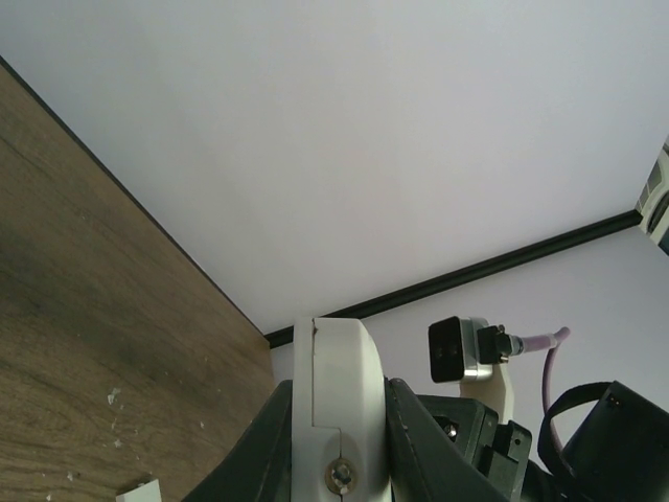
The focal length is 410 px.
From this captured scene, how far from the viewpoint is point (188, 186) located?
64.1 centimetres

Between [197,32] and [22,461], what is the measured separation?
45.7 centimetres

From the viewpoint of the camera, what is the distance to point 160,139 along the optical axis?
57.1 centimetres

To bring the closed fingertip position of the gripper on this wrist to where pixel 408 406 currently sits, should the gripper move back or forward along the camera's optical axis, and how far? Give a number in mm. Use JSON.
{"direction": "back", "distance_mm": 17}

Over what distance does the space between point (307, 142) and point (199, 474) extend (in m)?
0.48

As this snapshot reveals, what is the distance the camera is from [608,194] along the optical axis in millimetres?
912

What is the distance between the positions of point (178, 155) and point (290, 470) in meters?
0.59

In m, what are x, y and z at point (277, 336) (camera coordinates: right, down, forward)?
(-0.152, 0.203, 1.019)

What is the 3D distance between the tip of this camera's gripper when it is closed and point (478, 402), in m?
0.14

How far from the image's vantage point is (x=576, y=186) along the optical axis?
2.850ft

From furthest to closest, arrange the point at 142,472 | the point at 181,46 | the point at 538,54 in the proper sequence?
the point at 538,54 > the point at 181,46 > the point at 142,472

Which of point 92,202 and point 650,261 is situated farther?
point 650,261

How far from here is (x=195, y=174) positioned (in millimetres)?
627

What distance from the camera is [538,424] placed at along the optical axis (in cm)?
77.9

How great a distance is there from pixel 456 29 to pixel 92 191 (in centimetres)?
51.6

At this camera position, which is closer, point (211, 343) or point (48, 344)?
point (48, 344)

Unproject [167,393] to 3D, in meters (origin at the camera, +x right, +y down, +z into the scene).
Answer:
(-0.213, 0.173, 0.507)

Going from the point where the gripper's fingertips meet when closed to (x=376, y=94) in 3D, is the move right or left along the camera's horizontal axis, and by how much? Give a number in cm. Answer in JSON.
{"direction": "right", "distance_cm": 5.5}

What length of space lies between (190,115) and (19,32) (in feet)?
0.63

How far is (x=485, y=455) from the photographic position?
0.20 meters

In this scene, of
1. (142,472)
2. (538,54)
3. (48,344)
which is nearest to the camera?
(48,344)

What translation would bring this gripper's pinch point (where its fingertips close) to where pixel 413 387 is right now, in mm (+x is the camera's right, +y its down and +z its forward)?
(161, 253, 790)

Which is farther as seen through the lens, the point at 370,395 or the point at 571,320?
the point at 571,320

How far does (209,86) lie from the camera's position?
53.0 centimetres

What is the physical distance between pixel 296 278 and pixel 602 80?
66.3 centimetres

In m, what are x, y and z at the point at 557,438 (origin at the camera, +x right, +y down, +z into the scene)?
(0.141, 0.118, 0.260)

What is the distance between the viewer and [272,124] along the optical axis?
0.59 metres
